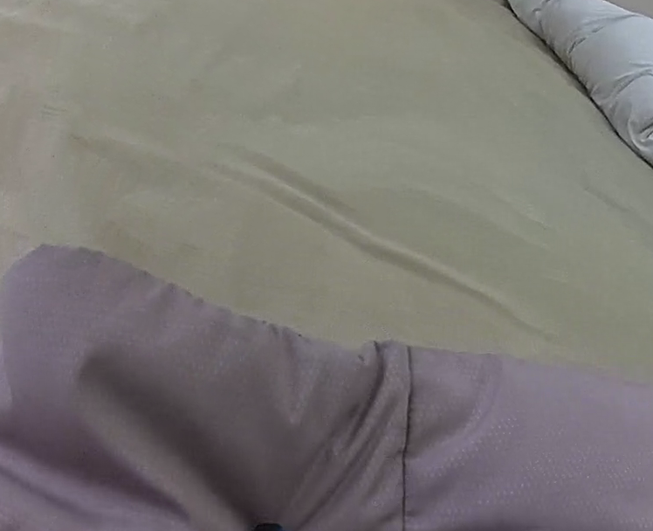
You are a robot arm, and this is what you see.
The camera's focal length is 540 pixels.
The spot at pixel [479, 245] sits 11.0 inches from the camera.
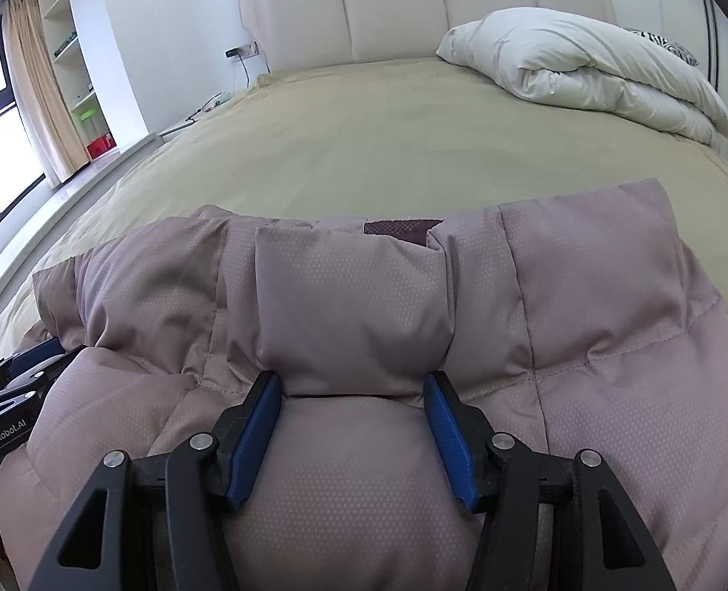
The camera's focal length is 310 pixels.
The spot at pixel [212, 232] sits 5.2 inches from the camera.
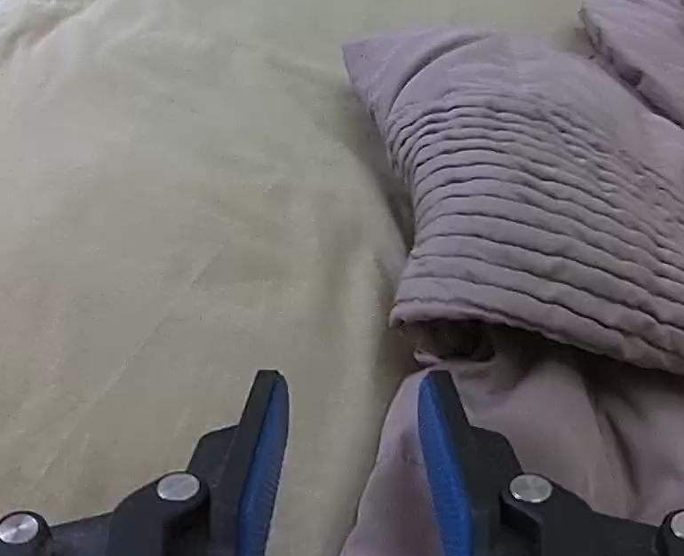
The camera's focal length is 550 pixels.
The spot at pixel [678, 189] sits 6.6 inches from the camera.
